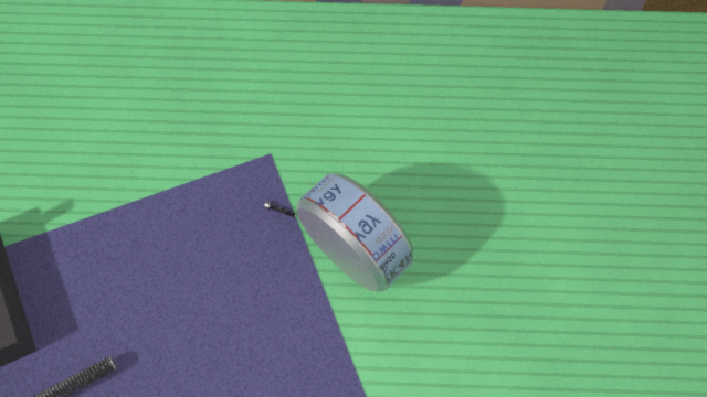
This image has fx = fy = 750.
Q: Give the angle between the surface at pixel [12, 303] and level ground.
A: Around 90°
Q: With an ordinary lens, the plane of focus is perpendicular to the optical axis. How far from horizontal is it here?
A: Around 23°
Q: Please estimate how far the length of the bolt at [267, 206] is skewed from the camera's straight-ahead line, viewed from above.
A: Around 69°
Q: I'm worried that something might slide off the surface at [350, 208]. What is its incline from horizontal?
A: Around 3°
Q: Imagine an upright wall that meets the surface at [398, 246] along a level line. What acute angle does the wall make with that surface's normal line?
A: Around 52°
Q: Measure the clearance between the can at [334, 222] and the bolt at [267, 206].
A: Around 2.1 cm
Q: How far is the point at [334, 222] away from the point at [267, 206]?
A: Around 10.3 cm
